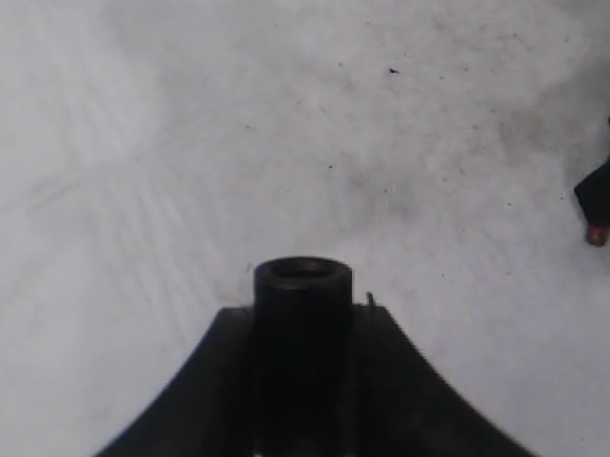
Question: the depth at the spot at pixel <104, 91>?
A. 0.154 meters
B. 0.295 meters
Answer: B

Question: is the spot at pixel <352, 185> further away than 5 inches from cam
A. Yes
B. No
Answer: A

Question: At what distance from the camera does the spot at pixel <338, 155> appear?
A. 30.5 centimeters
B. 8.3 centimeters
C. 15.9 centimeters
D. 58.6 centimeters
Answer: A

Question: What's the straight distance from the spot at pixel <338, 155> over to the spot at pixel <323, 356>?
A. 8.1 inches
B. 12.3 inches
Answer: A

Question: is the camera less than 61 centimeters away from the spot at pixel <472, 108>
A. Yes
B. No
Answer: A

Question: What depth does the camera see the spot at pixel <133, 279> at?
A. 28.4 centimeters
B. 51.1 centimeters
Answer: A

